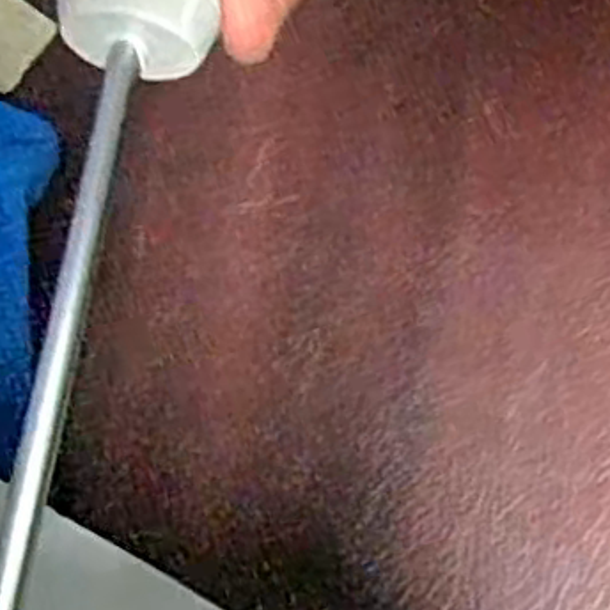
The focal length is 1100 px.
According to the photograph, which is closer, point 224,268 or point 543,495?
point 543,495

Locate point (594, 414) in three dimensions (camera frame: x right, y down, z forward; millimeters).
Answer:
(74, 28, 281)

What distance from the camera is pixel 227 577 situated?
29.4 cm

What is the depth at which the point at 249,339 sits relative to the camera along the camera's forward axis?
30.7 cm

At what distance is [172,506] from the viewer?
302 mm

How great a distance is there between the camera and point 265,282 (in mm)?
309

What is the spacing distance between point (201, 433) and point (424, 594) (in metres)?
0.072

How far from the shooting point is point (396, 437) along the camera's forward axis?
0.294 m

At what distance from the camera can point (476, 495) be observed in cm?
28.5

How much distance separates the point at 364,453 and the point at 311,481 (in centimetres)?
1.6

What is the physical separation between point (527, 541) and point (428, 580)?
0.088 feet

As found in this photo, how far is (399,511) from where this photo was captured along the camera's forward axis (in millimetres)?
290

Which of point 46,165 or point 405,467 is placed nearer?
point 405,467

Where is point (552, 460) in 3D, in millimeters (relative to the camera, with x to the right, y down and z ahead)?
(63, 39, 281)

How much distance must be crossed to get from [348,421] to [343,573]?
0.125 ft

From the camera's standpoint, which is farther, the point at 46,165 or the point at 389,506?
the point at 46,165

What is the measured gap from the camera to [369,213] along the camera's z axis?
0.307 meters

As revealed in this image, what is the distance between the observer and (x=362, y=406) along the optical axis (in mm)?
298

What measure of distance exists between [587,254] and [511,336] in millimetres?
30

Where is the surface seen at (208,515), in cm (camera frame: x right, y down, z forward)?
(-2.5, 5.4, 30.0)

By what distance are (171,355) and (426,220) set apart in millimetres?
79
